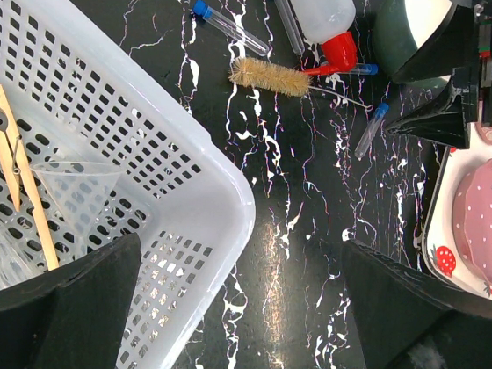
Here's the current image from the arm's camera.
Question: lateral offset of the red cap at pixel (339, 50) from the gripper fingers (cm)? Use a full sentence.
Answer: The lateral offset of the red cap at pixel (339, 50) from the gripper fingertips is 10.2 centimetres right.

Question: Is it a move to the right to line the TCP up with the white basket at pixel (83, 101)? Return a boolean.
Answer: False

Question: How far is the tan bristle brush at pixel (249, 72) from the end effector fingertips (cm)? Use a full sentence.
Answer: The tan bristle brush lies roughly 24.1 centimetres from the fingertips.

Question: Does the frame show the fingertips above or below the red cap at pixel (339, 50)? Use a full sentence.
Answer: The fingertips appear below the red cap at pixel (339, 50) in the frame.

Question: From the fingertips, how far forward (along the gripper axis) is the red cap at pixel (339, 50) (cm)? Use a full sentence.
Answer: In the gripper's forward direction, the gap from the tips to the red cap at pixel (339, 50) measures 28.6 centimetres.

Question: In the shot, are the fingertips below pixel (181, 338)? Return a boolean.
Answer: False.

